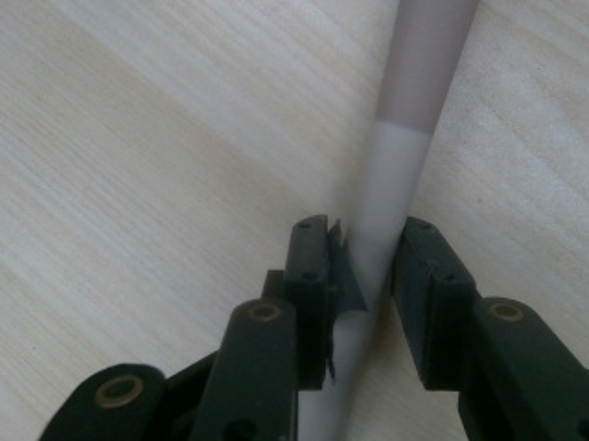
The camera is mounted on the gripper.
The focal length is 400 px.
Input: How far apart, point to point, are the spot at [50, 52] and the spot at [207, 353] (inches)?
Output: Close to 4.4 in.
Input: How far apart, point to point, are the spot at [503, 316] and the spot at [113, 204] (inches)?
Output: Close to 4.7 in.
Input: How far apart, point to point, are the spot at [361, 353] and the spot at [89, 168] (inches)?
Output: Close to 4.2 in.
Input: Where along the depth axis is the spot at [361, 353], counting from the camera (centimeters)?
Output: Estimated at 9.3 cm.
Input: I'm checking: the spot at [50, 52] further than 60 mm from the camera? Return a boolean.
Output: true
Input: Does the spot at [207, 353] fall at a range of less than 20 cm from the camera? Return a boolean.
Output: true
